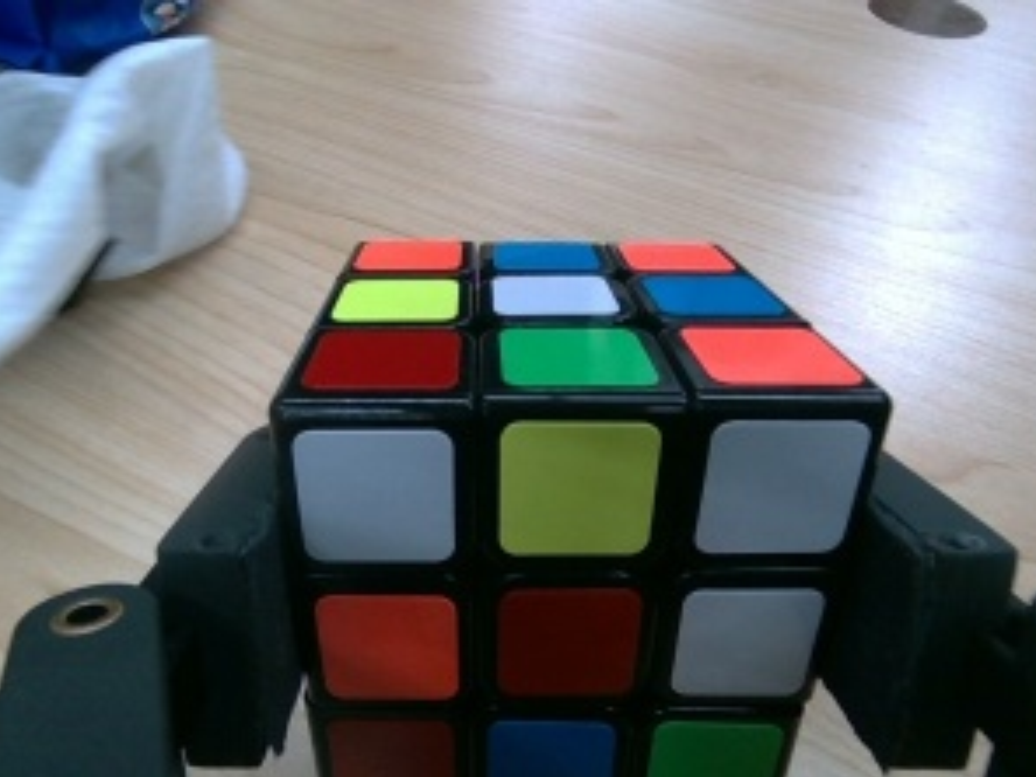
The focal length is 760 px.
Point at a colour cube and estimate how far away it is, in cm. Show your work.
Position in the image: (582, 432)
Edge pixels: (286, 518), (849, 531)
Size in the image = √((849 - 286)² + (531 - 518)²) = 563 px
True size ≈ 5.3 cm
Depth = focal length × true size / size in the image = 760 × 5.3 / 563 = 7.2 cm
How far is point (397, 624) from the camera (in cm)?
7.5
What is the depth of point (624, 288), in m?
0.09
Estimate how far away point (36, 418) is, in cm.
16.9
